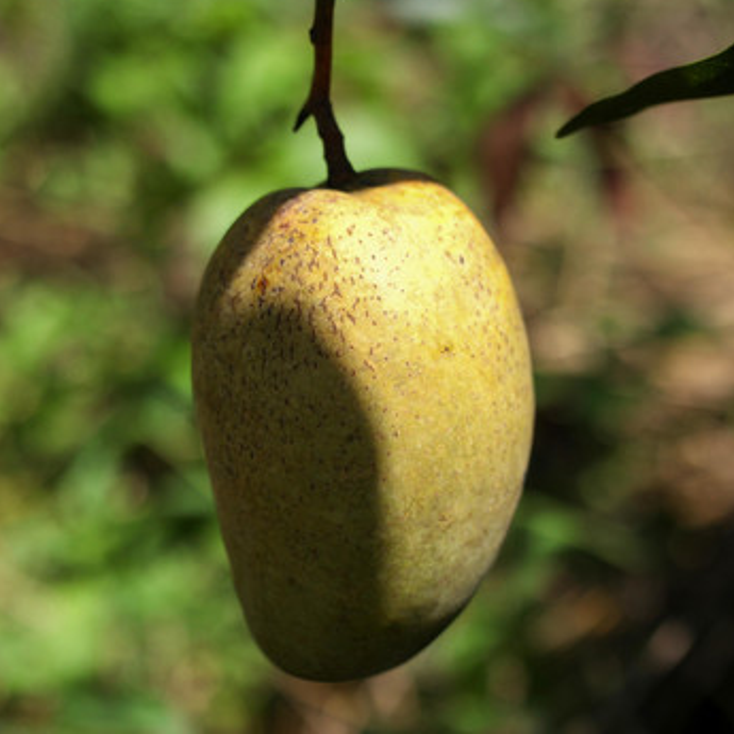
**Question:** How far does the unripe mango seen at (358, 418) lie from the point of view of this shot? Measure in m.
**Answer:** 0.364 m

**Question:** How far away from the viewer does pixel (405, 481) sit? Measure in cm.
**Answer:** 37.1 cm

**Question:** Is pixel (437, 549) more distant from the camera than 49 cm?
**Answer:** nope

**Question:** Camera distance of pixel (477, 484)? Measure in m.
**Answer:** 0.381 m

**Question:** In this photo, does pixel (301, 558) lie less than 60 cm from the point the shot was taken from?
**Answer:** yep

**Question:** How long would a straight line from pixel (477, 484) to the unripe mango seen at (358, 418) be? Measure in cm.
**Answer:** 3.5 cm

